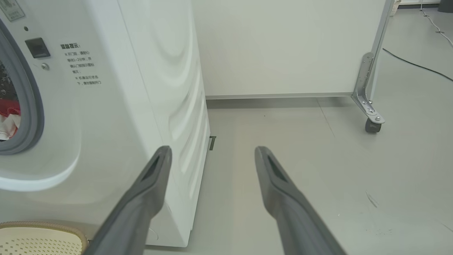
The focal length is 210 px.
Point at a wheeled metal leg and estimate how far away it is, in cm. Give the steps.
Location: (375, 120)
Endpoints: (360, 63), (372, 132)
Size in the image = √((372 - 360)² + (132 - 63)²) = 70 px
Physical size ≈ 25.0 cm
Depth = focal length × physical size / size in the image = 210 × 25.0 / 70 = 75.0 cm
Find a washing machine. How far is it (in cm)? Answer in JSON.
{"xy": [72, 47], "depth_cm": 21.1}
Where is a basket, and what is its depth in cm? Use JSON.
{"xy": [24, 253], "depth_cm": 48.9}
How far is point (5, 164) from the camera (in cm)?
38.5
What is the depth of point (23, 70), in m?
0.253
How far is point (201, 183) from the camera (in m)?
0.659
